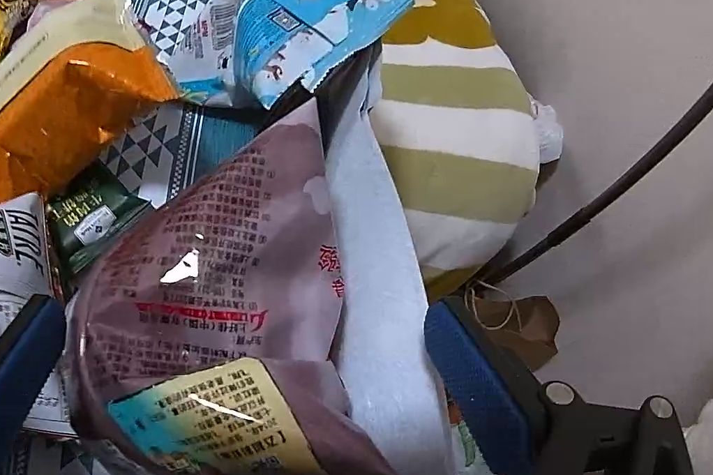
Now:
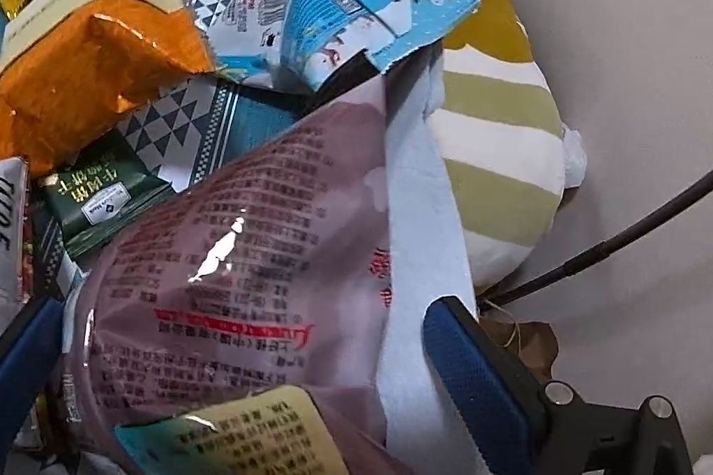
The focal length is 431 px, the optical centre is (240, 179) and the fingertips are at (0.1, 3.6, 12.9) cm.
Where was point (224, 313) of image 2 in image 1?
[190, 301]
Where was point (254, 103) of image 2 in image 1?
[218, 121]
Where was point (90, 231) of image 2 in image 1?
[84, 250]
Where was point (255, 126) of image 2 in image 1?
[220, 142]
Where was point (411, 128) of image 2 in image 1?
[352, 126]
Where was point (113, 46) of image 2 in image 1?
[89, 86]
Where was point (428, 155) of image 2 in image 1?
[366, 147]
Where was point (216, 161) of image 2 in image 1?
[188, 177]
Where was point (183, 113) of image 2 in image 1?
[155, 138]
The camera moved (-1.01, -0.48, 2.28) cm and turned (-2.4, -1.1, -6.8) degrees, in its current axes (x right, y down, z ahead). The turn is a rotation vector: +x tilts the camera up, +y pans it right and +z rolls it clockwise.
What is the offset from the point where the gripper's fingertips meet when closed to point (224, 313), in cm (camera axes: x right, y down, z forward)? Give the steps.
Same point in image 1: (190, 301)
Lens distortion: small
Corrected for the turn = (190, 301) rotated by (2.4, 1.1, 6.8) degrees = (186, 275)
Parallax in x = 186 − 224 = -38 px
Pixels from centre = 186 − 240 = -54 px
Depth = (focal length × move right − pixels from centre × move ahead) / parallax = (431 × (-1.01) − (-54) × 2.28) / (-38) = (-435.31 − (-123.12)) / (-38) = -312.19 / (-38) = 8.2 cm
Right of the camera = (x − centre x) × depth / focal length = (224 − 240) × 8.2 / 431 = -0.3 cm
Down from the camera = (y − centre y) × depth / focal length = (313 − 179) × 8.2 / 431 = 2.5 cm
Offset = (right, down, depth) − fingertips = (-0.3, 2.5, 8.2) − (0.1, 3.6, 12.9) = (-0.4, -1.1, -4.7) cm
Is that point where the fingertips would close? no
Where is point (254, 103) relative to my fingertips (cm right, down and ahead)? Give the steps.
Same point in image 1: (218, 121)
Lens distortion: small
Corrected for the turn = (218, 121) rotated by (2.4, 1.1, 6.8) degrees = (234, 101)
Parallax in x = 234 − 254 = -20 px
Pixels from centre = 234 − 240 = -6 px
Depth = (focal length × move right − pixels from centre × move ahead) / parallax = (431 × (-1.01) − (-6) × 2.28) / (-20) = (-435.31 − (-13.68)) / (-20) = -421.63 / (-20) = 21.1 cm
Right of the camera = (x − centre x) × depth / focal length = (254 − 240) × 21.1 / 431 = 0.7 cm
Down from the camera = (y − centre y) × depth / focal length = (103 − 179) × 21.1 / 431 = -3.7 cm
Offset = (right, down, depth) − fingertips = (0.7, -3.7, 21.1) − (0.1, 3.6, 12.9) = (0.6, -7.3, 8.2) cm
Is that point where the fingertips would close? no
